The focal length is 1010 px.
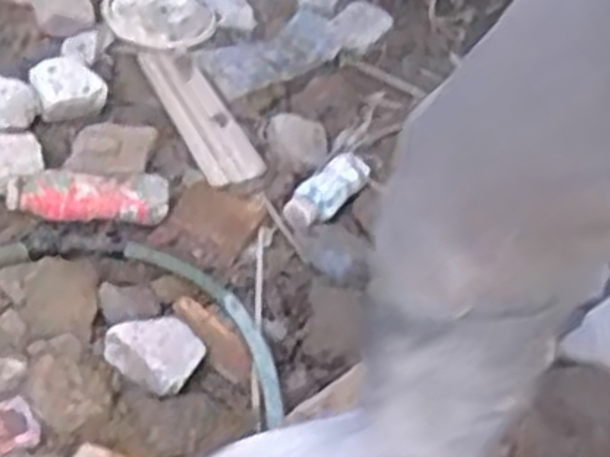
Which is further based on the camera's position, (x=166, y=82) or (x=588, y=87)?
(x=166, y=82)

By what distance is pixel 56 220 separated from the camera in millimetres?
1173

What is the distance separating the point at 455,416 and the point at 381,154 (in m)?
0.624

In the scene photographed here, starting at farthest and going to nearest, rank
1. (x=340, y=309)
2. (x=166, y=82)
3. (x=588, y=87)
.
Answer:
(x=166, y=82), (x=340, y=309), (x=588, y=87)

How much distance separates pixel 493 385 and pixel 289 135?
27.18 inches

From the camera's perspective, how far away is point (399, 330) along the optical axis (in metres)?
0.657

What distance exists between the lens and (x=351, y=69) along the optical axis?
58.91 inches

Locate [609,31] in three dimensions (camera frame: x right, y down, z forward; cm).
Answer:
(13.8, -9.1, 47.5)

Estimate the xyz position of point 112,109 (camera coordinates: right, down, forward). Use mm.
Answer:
(-258, -160, 1325)

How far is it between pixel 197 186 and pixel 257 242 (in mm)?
115

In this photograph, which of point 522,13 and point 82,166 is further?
point 82,166

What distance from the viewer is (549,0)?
0.498 metres

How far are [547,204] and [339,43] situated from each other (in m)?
1.077

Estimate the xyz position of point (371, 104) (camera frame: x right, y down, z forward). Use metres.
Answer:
(0.093, -0.177, 1.447)

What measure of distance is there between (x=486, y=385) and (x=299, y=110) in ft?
2.448

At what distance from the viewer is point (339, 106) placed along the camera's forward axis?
4.658 feet

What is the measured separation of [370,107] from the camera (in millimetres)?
1440

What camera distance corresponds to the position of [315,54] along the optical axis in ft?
4.892

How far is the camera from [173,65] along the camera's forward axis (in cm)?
142.6

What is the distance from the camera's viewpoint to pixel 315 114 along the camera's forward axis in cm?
139.8

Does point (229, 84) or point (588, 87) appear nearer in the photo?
point (588, 87)

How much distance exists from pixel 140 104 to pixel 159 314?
1.232 ft

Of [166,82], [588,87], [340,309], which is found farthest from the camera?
[166,82]
